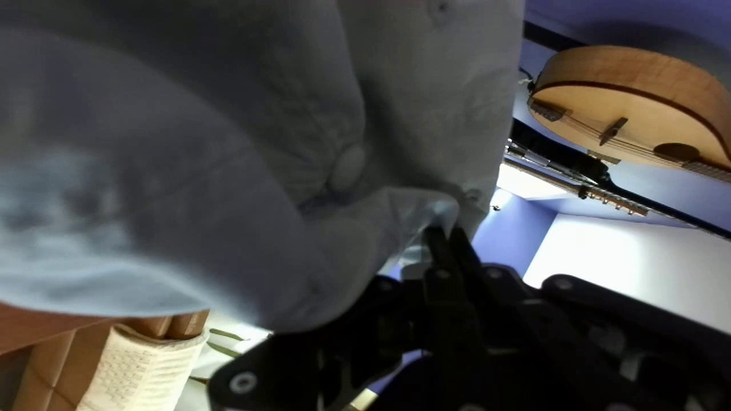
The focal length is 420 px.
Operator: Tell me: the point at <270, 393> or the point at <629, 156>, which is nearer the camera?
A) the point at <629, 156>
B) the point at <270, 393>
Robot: B
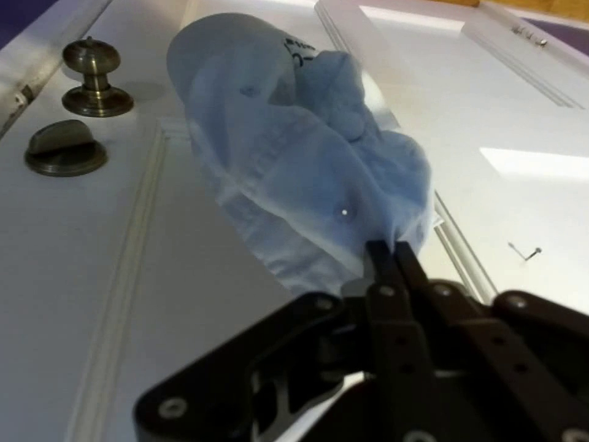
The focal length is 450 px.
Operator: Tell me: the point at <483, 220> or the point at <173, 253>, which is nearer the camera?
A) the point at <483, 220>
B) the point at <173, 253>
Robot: B
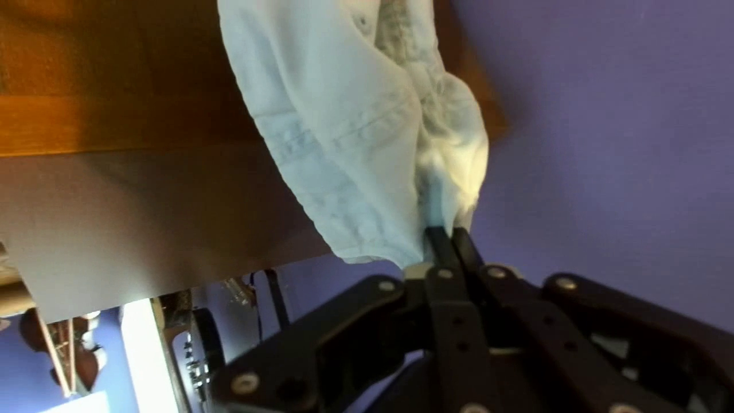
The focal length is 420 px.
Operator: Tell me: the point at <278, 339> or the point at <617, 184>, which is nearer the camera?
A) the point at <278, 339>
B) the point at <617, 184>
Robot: A
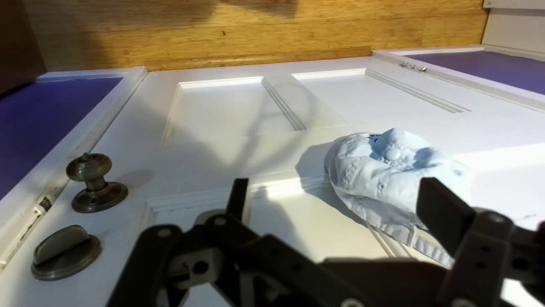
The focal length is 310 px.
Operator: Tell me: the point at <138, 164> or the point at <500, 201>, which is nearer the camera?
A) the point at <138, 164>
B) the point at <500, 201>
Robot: B
